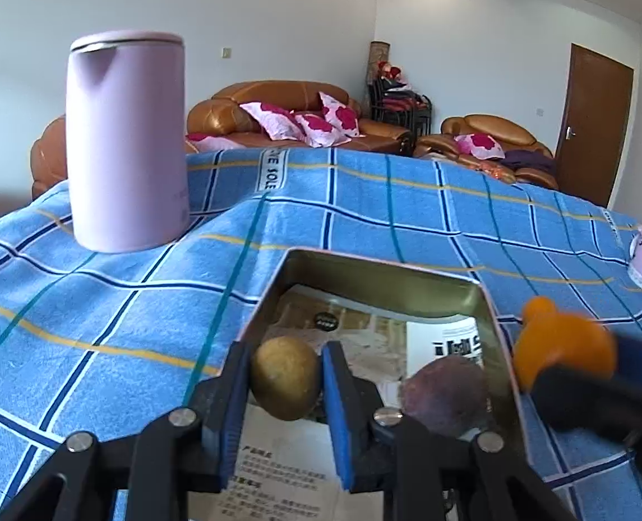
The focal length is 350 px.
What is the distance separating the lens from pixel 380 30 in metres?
3.817

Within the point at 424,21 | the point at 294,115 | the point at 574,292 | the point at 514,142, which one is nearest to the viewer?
the point at 574,292

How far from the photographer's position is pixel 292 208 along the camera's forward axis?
377 mm

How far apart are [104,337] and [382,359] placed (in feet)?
0.636

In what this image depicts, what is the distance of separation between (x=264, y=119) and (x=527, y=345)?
237.7cm

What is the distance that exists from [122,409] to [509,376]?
8.44 inches

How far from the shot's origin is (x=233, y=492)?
0.130 metres

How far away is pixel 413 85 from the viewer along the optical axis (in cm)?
390.9

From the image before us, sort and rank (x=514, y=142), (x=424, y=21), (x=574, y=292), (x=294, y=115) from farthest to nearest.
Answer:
(x=424, y=21) → (x=514, y=142) → (x=294, y=115) → (x=574, y=292)

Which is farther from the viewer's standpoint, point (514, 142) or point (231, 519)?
point (514, 142)

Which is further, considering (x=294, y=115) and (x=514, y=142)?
(x=514, y=142)

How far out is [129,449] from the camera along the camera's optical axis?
0.064m

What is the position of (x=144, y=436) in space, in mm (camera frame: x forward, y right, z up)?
(64, -40, -41)

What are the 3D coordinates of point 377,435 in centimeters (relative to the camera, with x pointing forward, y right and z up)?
(7.5, 1.5, -4.2)

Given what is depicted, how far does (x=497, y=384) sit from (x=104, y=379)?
233mm

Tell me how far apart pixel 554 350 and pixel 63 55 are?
7.681ft

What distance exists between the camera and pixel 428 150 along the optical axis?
126.15 inches

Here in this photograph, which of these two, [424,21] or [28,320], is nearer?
[28,320]

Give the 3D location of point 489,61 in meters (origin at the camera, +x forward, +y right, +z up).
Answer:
(3.303, 2.120, 2.394)

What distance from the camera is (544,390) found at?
0.269ft

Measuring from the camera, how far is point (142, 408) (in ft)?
0.525

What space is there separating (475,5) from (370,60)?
1665mm

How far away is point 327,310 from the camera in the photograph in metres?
0.259
